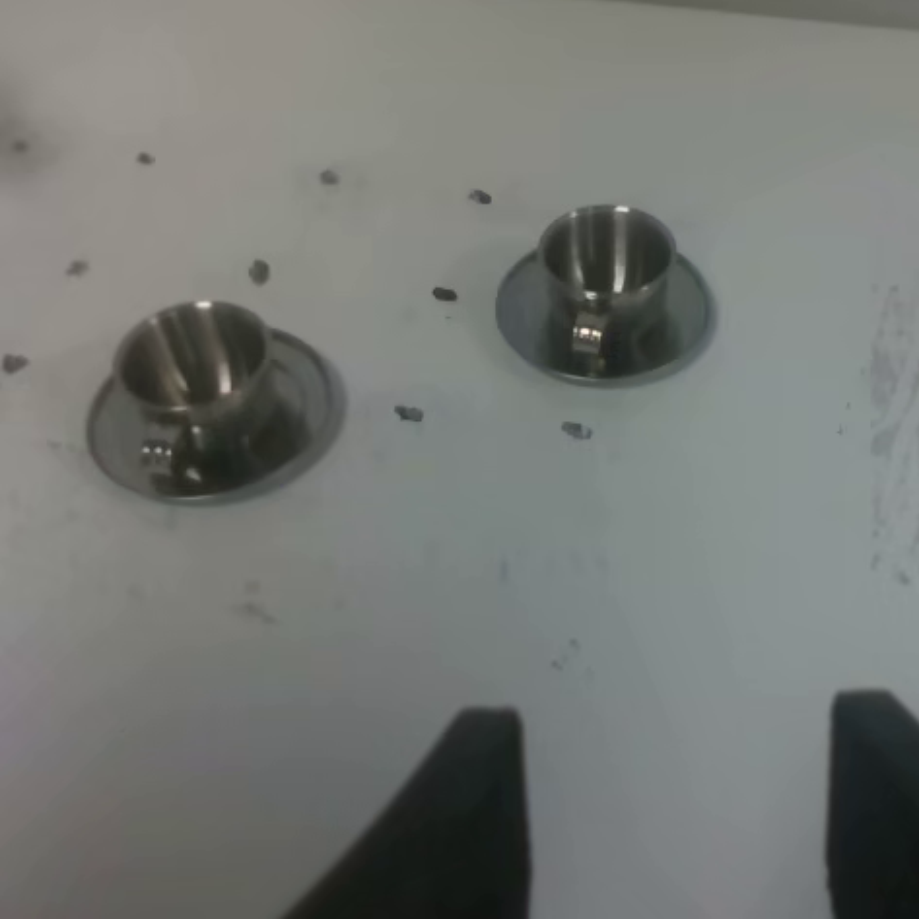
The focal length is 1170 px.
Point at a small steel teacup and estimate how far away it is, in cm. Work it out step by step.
Position in the image: (607, 257)
Edge pixels: (553, 296), (674, 245)
Apparent size = sqrt((674 - 553)^2 + (296 - 245)^2) = 131 px
Real size ≈ 5.8 cm
Distance = focal length * real size / apparent size = 1170 * 5.8 / 131 = 51.8 cm
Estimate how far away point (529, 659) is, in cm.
41.2
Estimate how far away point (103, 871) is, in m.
0.363
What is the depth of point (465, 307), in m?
0.528
